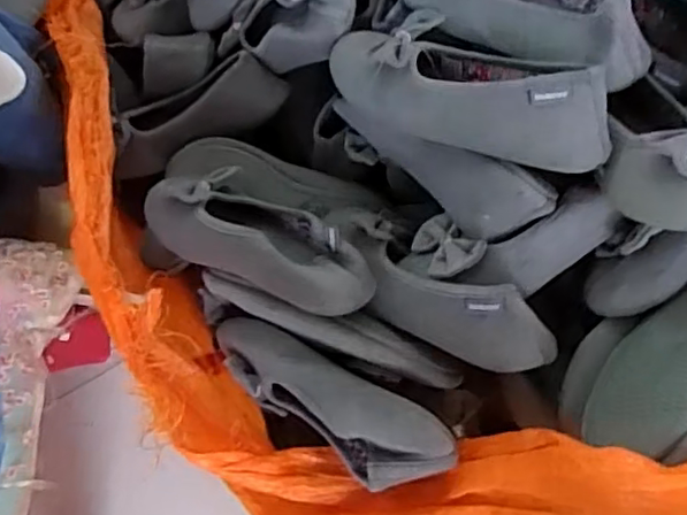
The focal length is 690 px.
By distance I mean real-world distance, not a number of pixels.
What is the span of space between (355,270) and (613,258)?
0.207 meters

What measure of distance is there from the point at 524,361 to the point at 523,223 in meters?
0.107

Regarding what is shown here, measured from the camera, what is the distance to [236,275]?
58.9 centimetres

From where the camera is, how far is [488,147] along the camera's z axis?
527 millimetres

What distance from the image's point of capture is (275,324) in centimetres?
58.9

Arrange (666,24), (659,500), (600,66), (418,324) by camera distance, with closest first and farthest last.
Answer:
(659,500) → (600,66) → (418,324) → (666,24)

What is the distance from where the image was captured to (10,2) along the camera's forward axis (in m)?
0.728

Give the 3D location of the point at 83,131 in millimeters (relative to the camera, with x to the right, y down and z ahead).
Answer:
(-242, -118, 645)

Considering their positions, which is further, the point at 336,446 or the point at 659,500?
the point at 336,446

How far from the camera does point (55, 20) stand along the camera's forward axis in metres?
0.728

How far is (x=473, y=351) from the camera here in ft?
1.731

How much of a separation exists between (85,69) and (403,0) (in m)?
0.327

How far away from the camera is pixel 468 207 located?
0.554m

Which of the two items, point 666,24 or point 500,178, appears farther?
point 666,24

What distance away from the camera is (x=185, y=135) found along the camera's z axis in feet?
2.374

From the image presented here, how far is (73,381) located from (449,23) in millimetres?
614

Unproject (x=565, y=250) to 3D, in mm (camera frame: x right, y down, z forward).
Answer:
(175, -6, 538)

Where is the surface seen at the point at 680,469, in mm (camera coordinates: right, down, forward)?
(206, 129, 415)

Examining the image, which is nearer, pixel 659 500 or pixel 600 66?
pixel 659 500

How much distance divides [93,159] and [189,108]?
131mm

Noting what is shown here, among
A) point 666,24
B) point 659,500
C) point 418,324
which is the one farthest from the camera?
point 666,24

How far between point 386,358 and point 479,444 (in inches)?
3.85

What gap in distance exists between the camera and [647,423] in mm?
451
